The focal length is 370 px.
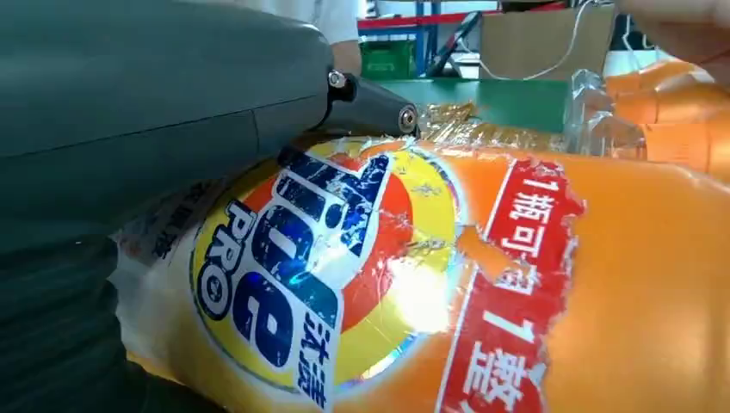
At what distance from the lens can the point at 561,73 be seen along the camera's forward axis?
0.618m

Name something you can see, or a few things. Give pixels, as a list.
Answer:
- held bottle (482,292)

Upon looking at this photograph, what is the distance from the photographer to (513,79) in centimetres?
65.3
